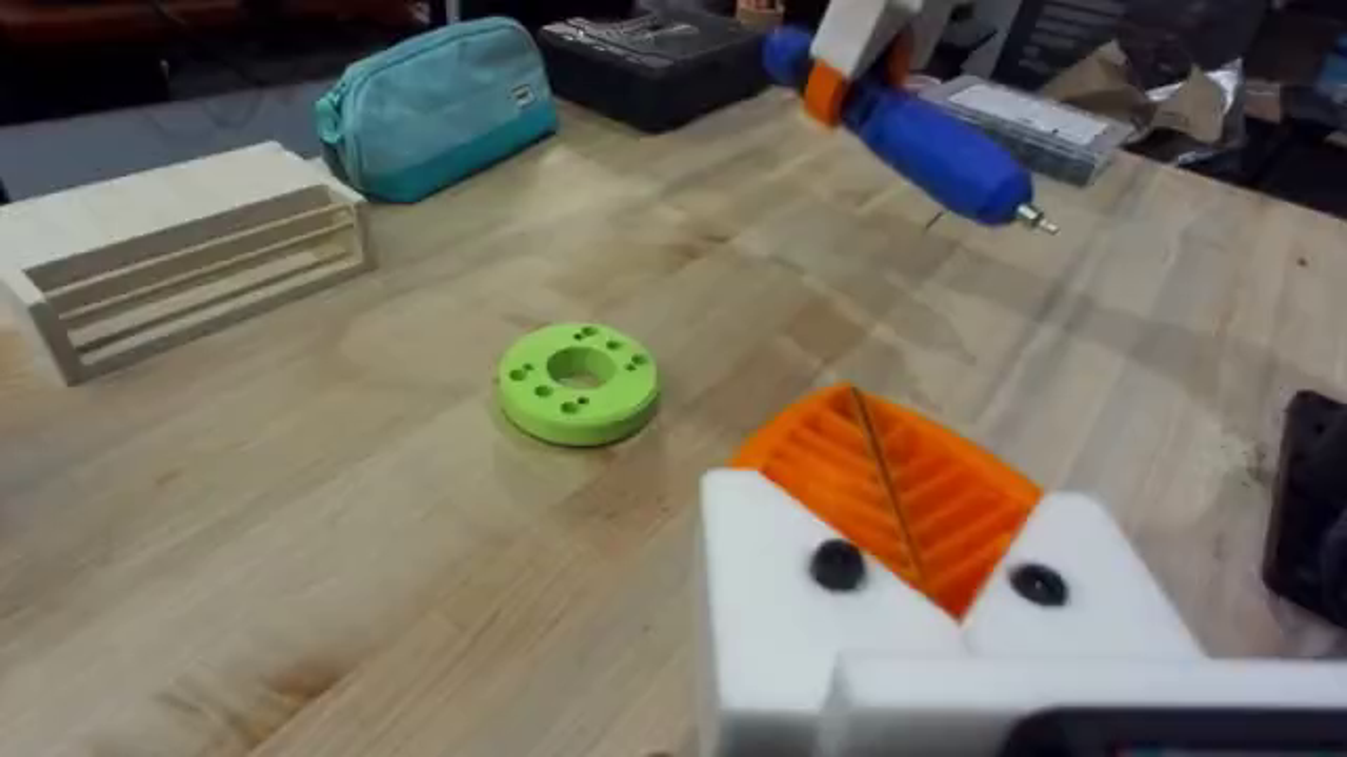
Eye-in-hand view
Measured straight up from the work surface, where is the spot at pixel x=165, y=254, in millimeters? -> approximately 39 millimetres
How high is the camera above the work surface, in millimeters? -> approximately 286 millimetres
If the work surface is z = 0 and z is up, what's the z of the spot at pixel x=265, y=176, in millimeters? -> approximately 52 millimetres
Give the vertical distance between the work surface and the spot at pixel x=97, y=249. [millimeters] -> approximately 51 millimetres
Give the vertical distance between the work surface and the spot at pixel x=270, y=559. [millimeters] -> approximately 0 millimetres
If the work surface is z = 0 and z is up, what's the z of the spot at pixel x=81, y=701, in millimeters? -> approximately 0 millimetres
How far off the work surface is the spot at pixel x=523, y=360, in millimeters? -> approximately 21 millimetres
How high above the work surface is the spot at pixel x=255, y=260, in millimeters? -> approximately 22 millimetres
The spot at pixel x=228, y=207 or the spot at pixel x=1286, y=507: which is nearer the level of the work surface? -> the spot at pixel x=1286, y=507
